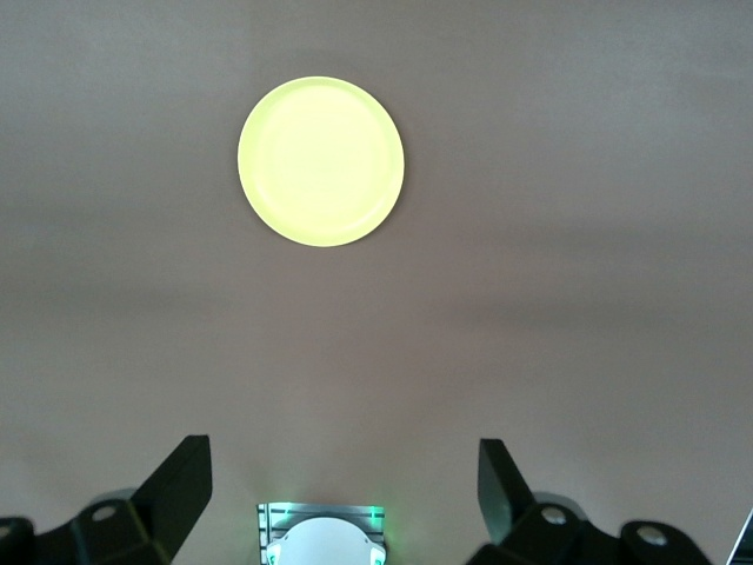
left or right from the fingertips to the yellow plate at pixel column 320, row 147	left
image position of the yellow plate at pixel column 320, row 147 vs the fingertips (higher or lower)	higher
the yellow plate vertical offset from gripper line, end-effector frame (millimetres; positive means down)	-172
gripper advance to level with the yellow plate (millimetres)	372
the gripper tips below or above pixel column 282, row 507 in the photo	above
